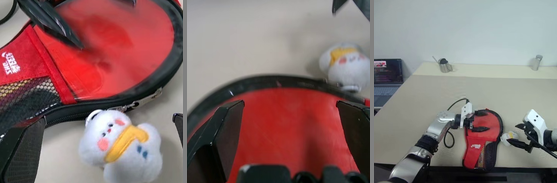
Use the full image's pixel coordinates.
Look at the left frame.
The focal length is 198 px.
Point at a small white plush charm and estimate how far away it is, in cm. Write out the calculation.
Pixel: (123, 147)
Edges: (81, 138), (162, 161)
Size in pixels = sqrt((162 - 81)^2 + (161 - 138)^2) = 84 px
True size ≈ 6.1 cm
Distance from the camera = focal length * true size / size in pixels = 198 * 6.1 / 84 = 14.4 cm
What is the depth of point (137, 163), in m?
0.14
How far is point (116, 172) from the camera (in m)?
0.14
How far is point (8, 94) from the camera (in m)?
0.20
